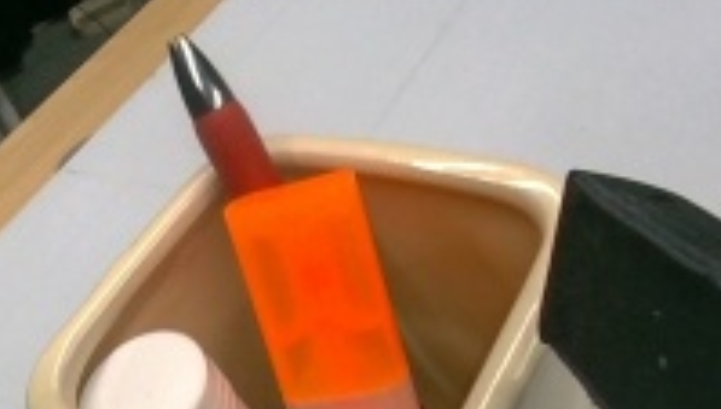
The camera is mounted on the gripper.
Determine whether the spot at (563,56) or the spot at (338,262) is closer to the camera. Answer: spot at (338,262)
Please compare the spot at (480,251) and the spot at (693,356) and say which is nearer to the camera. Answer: spot at (693,356)
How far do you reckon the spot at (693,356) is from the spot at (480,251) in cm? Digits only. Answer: 7.2
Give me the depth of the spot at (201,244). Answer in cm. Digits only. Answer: 16.1
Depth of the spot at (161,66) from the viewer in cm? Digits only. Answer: 43.2
